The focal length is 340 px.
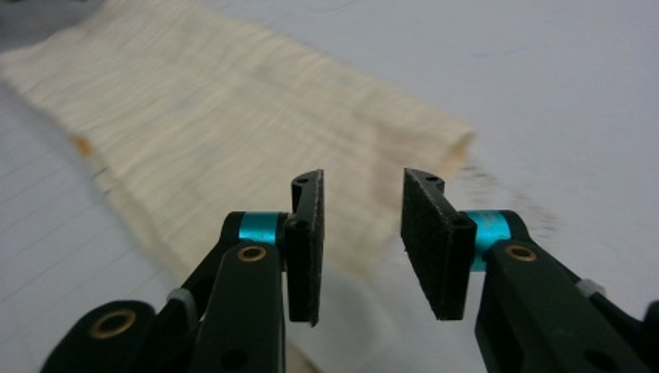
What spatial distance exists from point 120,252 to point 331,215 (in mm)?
100

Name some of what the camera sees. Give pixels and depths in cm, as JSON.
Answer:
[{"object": "cloth", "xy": [233, 117], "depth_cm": 20.5}]

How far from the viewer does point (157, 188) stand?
176 millimetres

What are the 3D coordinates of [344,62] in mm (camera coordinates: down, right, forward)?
(-83, 10, 229)

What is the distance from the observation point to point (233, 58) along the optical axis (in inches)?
9.52

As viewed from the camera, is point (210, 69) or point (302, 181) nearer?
point (302, 181)

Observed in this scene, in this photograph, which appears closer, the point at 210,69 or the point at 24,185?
the point at 24,185

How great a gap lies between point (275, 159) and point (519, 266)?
0.14 meters

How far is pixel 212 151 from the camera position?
189mm

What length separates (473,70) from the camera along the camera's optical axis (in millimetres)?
214

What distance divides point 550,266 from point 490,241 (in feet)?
0.04

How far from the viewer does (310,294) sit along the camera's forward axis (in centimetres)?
7.5

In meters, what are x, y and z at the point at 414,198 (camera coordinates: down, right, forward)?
(0.003, 0.023, 0.094)

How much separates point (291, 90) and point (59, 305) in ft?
0.53

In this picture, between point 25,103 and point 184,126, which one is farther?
point 25,103

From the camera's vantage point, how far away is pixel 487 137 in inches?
7.13

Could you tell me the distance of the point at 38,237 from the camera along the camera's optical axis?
0.16 metres

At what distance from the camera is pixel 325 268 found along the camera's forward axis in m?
0.14
